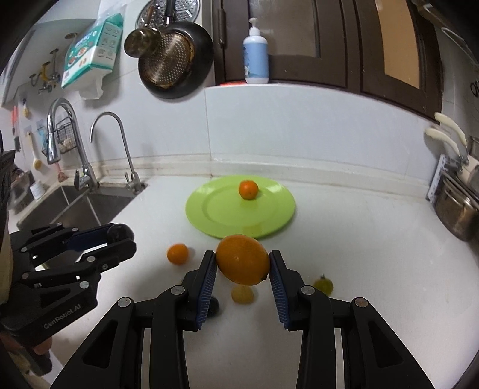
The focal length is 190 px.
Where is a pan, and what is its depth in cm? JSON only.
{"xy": [178, 66], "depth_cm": 32.3}
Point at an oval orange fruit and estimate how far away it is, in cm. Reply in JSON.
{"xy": [242, 258], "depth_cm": 10.7}
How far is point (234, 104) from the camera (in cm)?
40.1
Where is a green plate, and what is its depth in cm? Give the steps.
Pixel: (217, 209)
Opposite edges: (185, 206), (295, 206)
Apparent span = 295 - 185 = 110 px
Physical span ≈ 21.6 cm
Depth = focal length × physical span / apparent span = 190 × 21.6 / 110 = 37.3 cm
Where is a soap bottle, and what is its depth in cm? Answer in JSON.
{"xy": [260, 54], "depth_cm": 32.2}
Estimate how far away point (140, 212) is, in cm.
38.4
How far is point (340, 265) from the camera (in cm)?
24.7
